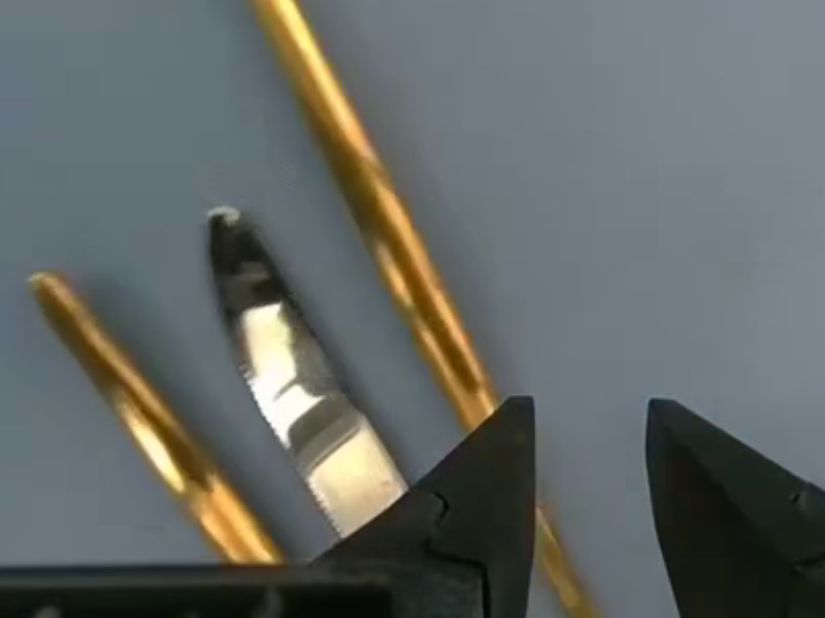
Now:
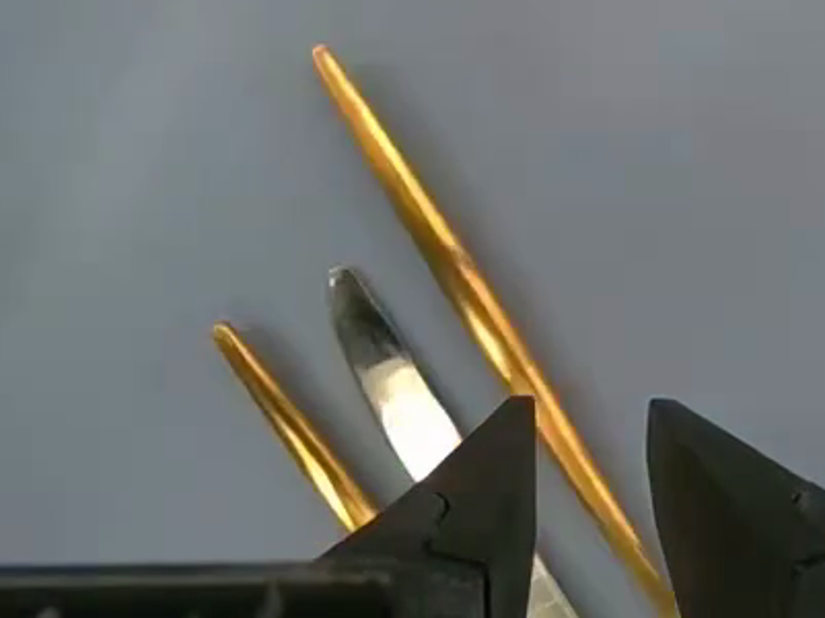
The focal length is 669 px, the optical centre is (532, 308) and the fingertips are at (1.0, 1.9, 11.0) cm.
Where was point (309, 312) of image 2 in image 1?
[174, 256]
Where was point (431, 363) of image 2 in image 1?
[321, 315]
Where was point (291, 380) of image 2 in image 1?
[133, 340]
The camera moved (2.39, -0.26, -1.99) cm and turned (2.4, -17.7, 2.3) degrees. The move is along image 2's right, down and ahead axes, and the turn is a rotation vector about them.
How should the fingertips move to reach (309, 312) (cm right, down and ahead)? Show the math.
Same point in image 1: (174, 256)
Lens distortion: small
Corrected for the turn = (174, 256) rotated by (-2.4, 17.7, -2.3) degrees = (408, 297)
Shift in x = 408 - 309 = 99 px
Pixels from centre = 408 - 532 = -124 px
Depth = (focal length × move right - pixels from centre × move ahead) / shift = (669 × 2.39 - (-124) × (-1.99)) / 99 = (1598.91 - 246.76) / 99 = 1352.15 / 99 = 13.7 cm
Right of the camera = (x - centre x) × depth / focal length = (309 - 532) × 13.7 / 669 = -4.6 cm
Down from the camera = (y - centre y) × depth / focal length = (312 - 308) × 13.7 / 669 = 0.1 cm
Offset = (right, down, depth) - fingertips = (-4.6, 0.1, 13.7) - (1.0, 1.9, 11.0) = (-5.6, -1.8, 2.7) cm
Between the fingers? no
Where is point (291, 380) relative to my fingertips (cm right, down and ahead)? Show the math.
Same point in image 1: (133, 340)
Lens distortion: small
Corrected for the turn = (133, 340) rotated by (-2.4, 17.7, -2.3) degrees = (377, 373)
Shift in x = 377 - 291 = 86 px
Pixels from centre = 377 - 532 = -155 px
Depth = (focal length × move right - pixels from centre × move ahead) / shift = (669 × 2.39 - (-155) × (-1.99)) / 86 = (1598.91 - 308.45) / 86 = 1290.46 / 86 = 15.0 cm
Right of the camera = (x - centre x) × depth / focal length = (291 - 532) × 15.0 / 669 = -5.4 cm
Down from the camera = (y - centre y) × depth / focal length = (380 - 308) × 15.0 / 669 = 1.6 cm
Offset = (right, down, depth) - fingertips = (-5.4, 1.6, 15.0) - (1.0, 1.9, 11.0) = (-6.4, -0.3, 4.0) cm
Between the fingers? no
